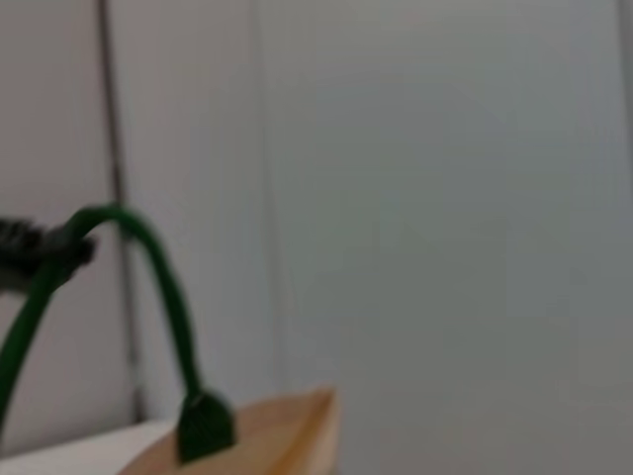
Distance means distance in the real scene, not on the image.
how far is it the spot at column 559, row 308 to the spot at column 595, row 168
The distance is about 10.5 cm.
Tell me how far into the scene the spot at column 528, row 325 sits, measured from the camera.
The camera is 46.8 cm from the spot at column 528, row 325.
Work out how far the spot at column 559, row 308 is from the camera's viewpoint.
Maybe 45.1 cm.
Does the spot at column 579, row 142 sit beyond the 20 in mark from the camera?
No.
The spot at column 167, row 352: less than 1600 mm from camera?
Yes.
